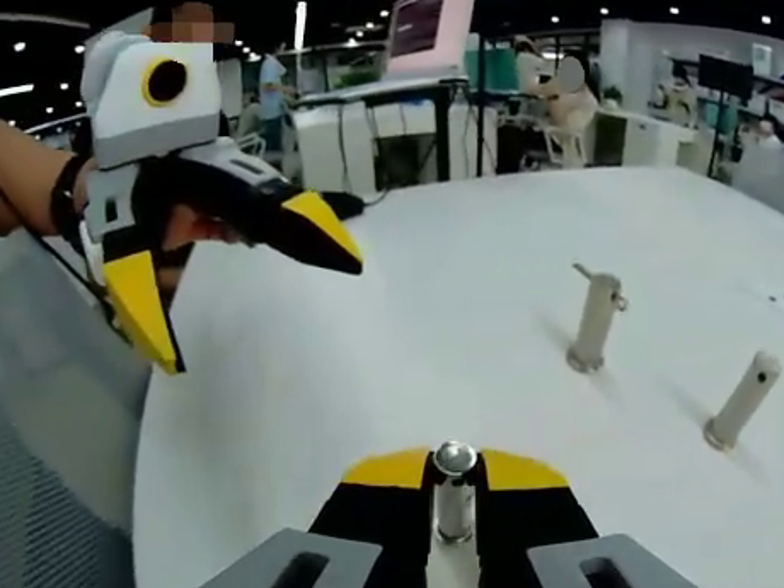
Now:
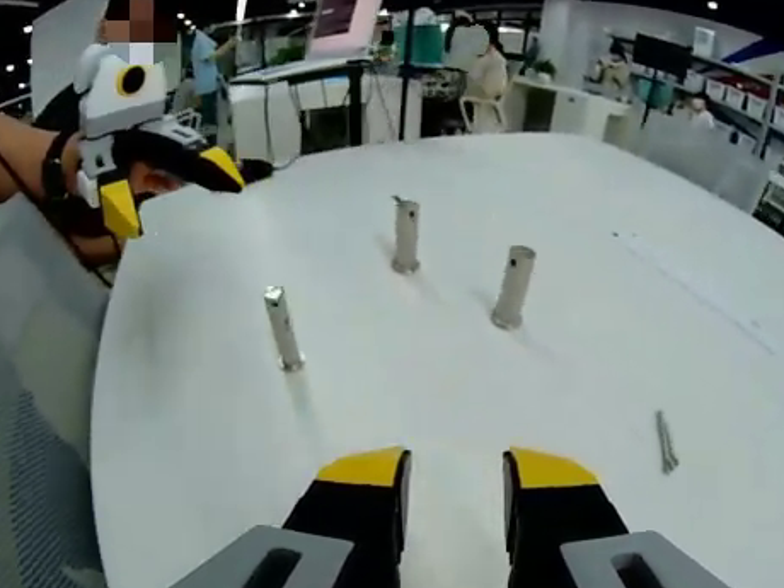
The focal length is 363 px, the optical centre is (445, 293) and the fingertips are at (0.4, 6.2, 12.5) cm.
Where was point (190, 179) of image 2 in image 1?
[262, 240]
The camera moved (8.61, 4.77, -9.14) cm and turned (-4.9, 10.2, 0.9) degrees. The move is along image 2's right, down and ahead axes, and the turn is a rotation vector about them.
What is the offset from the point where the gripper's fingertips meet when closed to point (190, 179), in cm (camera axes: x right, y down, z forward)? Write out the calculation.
In image 1: (262, 240)
Lens distortion: too large to triangulate
Depth ≈ 21.1 cm
Right of the camera ≈ -19.1 cm
Down from the camera ≈ -8.5 cm
Offset = (right, down, depth) − fingertips = (-19.1, -8.5, 21.1) − (0.4, 6.2, 12.5) = (-19.5, -14.7, 8.6) cm
Between the fingers? no
